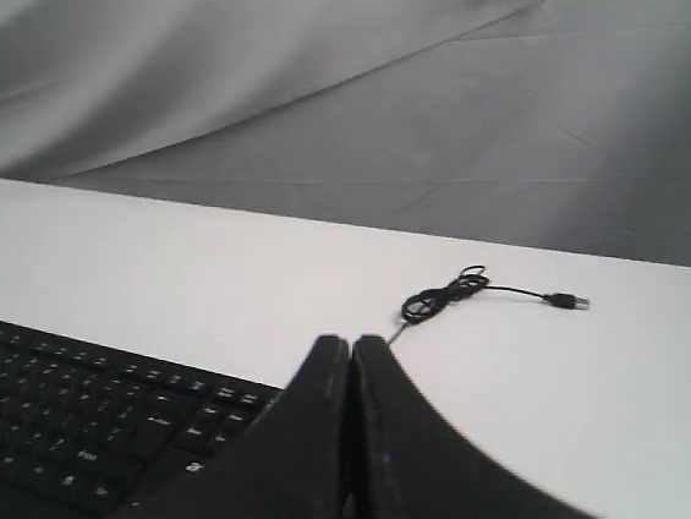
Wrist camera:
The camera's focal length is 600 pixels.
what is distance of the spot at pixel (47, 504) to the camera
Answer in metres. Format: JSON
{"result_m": 0.350}
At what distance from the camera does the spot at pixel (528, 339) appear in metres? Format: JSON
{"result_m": 0.505}
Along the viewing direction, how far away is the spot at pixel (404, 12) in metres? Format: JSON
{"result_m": 0.902}
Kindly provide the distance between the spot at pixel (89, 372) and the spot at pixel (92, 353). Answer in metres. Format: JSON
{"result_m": 0.024}
